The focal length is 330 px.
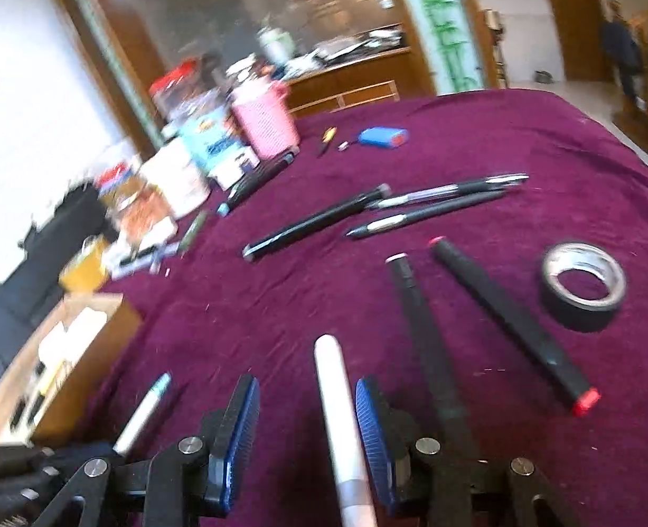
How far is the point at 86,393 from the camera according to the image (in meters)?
0.214

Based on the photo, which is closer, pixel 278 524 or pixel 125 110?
pixel 278 524

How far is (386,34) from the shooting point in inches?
38.14

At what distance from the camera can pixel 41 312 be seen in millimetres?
931

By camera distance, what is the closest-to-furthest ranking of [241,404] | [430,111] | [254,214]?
[241,404] → [254,214] → [430,111]

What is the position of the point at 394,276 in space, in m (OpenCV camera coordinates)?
(0.046, 0.008, 0.211)

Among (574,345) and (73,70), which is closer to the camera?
(574,345)

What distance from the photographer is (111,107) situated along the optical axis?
1.357 m

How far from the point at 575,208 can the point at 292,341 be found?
251mm

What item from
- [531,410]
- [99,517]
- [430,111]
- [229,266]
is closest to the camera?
[99,517]

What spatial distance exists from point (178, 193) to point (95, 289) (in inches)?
8.21

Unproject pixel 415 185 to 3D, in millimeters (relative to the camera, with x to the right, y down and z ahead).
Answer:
(93, -79, 313)

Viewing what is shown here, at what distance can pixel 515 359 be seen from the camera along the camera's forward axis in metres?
0.141

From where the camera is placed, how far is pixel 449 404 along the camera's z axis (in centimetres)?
12.6

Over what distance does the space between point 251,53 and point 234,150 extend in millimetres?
1065

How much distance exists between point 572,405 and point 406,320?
0.359ft

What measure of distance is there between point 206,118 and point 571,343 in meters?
0.579

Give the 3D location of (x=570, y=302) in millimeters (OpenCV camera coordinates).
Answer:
(129, 16, 132)

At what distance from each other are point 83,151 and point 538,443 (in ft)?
6.892

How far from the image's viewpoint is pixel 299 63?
108.5cm

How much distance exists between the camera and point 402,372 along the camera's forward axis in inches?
6.34

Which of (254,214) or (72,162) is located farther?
(72,162)

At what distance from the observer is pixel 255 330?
0.743 feet
